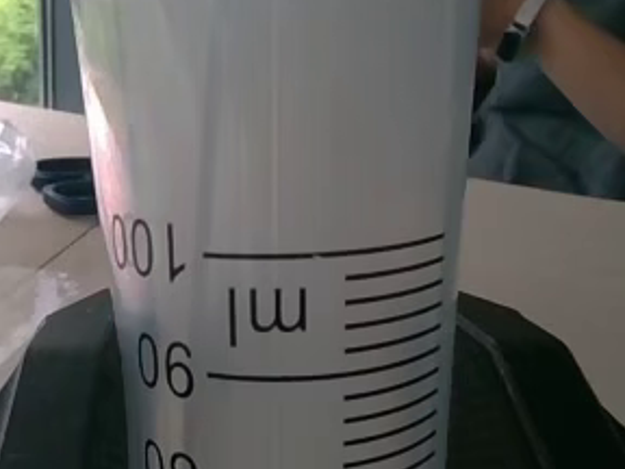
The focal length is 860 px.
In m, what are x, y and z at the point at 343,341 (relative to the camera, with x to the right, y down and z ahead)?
(0.002, 0.009, 0.071)

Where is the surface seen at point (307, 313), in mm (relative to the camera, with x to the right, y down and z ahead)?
(-1, 6, 69)

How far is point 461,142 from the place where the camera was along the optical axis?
0.077 metres

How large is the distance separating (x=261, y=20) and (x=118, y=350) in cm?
3.4

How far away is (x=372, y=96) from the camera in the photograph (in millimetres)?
69

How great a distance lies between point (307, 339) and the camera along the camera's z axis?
7.0 centimetres

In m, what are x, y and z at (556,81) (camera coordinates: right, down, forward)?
(0.209, -0.132, 0.790)

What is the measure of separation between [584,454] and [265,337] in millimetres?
26

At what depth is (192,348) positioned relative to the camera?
0.236ft

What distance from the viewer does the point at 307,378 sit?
7.1cm

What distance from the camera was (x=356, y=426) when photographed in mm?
73

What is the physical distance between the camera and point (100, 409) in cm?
7.3

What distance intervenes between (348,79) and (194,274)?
0.065 ft

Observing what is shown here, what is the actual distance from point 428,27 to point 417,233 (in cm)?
1.7

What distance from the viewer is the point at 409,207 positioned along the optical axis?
7.2 centimetres

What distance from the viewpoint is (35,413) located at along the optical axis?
0.228ft

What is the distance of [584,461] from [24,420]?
44mm

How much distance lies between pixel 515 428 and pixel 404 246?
17mm
